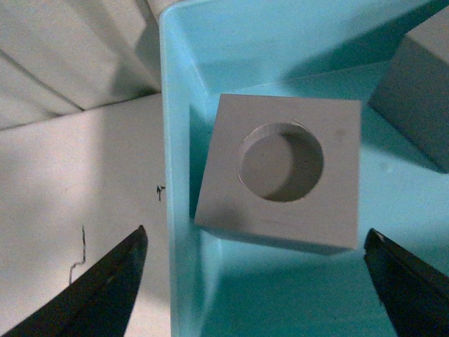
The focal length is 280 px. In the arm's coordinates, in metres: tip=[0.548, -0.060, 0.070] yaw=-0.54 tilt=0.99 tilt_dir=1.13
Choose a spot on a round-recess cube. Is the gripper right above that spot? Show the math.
Round-recess cube: at (280, 175)
Spot straight below the gripper: (257, 273)
Error right in the picture: about 0.018 m
Error up in the picture: about 0.048 m
Picture right, in the arm's axes = (cos(yaw), sin(yaw)) = (cos(-0.54), sin(-0.54)) = (0.858, -0.514)
Picture up, in the arm's axes = (-sin(yaw), cos(yaw)) = (0.514, 0.858)
Move = error right * picture right + error up * picture up = 0.018 * (0.858, -0.514) + 0.048 * (0.514, 0.858) = (0.040, 0.032) m
Goal = tip + move = (0.548, -0.060) + (0.040, 0.032) = (0.588, -0.028) m
Length of the move = sqrt(0.040^2 + 0.032^2) = 0.051 m
Lined up (within 0.02 m)? 0.051 >= 0.02, so no
